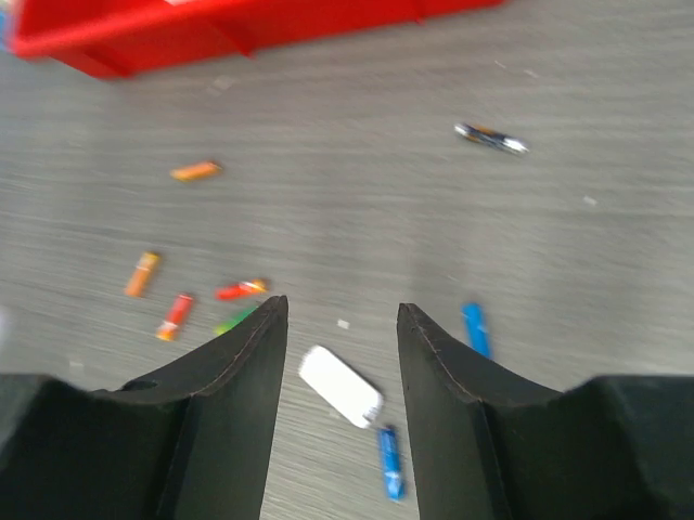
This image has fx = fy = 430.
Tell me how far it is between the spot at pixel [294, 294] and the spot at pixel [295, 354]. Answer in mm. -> 44 mm
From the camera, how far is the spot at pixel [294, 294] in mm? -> 313 mm
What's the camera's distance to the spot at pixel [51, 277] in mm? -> 426 mm
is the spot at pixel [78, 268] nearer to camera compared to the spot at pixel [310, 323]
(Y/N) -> N
